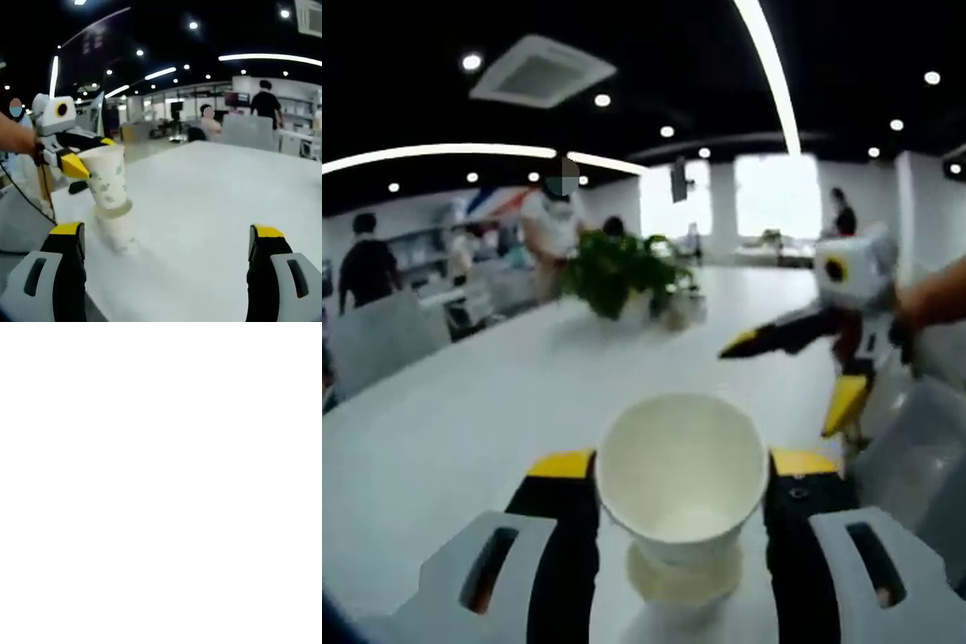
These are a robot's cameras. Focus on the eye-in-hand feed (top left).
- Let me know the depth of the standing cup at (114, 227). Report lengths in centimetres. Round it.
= 20
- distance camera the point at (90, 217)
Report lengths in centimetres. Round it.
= 35
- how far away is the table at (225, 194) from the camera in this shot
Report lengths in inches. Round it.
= 16
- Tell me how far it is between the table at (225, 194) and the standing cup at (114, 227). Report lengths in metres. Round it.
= 0.35
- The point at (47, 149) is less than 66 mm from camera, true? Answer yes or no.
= No.
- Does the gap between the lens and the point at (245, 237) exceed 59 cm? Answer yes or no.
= No.
